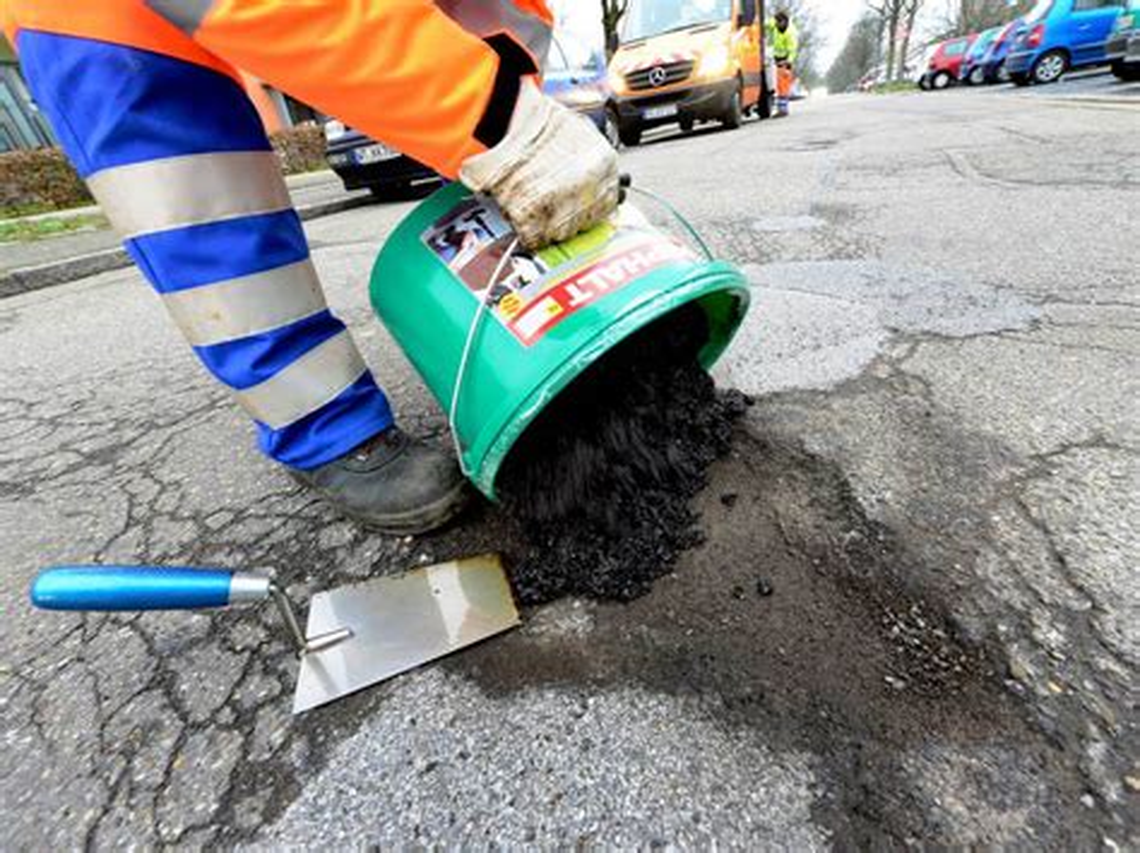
1. From the camera, how far is the green bucket seen at [530, 308]?
a: 409.8 cm
b: 213.3 cm
c: 57.8 cm
d: 111.0 cm
c
2. Depth check: which is nearer the camera, the black work boot or pixel [1004, 652]?
a: pixel [1004, 652]
b: the black work boot
a
3. Work out how far pixel [470, 688] is from the camera's viewpoint.
a: 138.4 cm
b: 87.3 cm
c: 219.4 cm
d: 55.1 cm
d
4. the depth at pixel [364, 702]?
a: 104.5 cm
b: 29.0 cm
c: 55.0 cm
d: 15.3 cm
c
5. Between the green bucket seen at [530, 308] and the black work boot seen at [393, 484], what's the distance?
a: 11.8 cm
b: 22.8 cm
b
6. What is the depth value of pixel [756, 621]?
a: 56.7 cm
b: 142.8 cm
c: 90.0 cm
a
